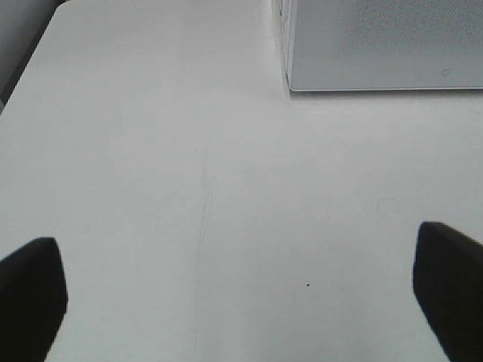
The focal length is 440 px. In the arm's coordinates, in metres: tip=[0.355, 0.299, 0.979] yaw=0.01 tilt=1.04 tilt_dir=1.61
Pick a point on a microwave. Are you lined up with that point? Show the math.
Microwave: pixel (367, 22)
Where the gripper would land if it went straight down: below the picture
Gap right in the picture ~ 0.126 m
Gap up in the picture ~ 0.345 m
Picture right, in the arm's axes = (cos(yaw), sin(yaw)) = (cos(0.01), sin(0.01)) = (1.000, 0.010)
Picture up, in the arm's axes = (-sin(yaw), cos(yaw)) = (-0.010, 1.000)
Move = gap right * picture right + gap up * picture up = 0.126 * (1.000, 0.010) + 0.345 * (-0.010, 1.000) = (0.123, 0.346) m
Target = tip + move = (0.355, 0.299) + (0.123, 0.346) = (0.478, 0.645) m
Length of the move = sqrt(0.123**2 + 0.346**2) = 0.367 m
Lined up (within 0.02 m)? 0.367 >= 0.02, so no
